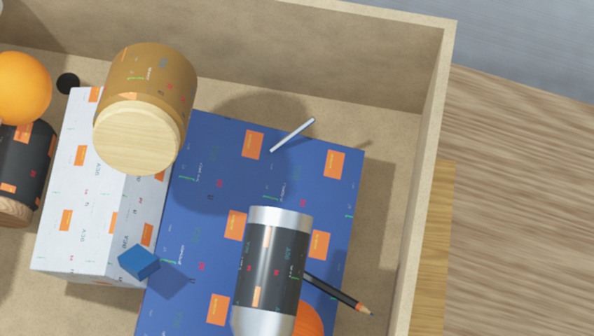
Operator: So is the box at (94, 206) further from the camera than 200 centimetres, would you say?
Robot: no
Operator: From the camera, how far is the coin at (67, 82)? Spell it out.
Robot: one hundred thirty centimetres
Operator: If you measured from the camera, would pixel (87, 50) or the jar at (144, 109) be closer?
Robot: the jar at (144, 109)
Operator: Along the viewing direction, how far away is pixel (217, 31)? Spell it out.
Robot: one hundred eighteen centimetres
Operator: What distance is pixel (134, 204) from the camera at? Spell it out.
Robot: one hundred thirteen centimetres
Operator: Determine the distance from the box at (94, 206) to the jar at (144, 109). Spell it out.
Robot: fifteen centimetres
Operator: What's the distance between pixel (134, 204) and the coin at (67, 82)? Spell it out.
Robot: twenty-three centimetres
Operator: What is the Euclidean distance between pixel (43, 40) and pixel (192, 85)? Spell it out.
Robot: twenty-seven centimetres
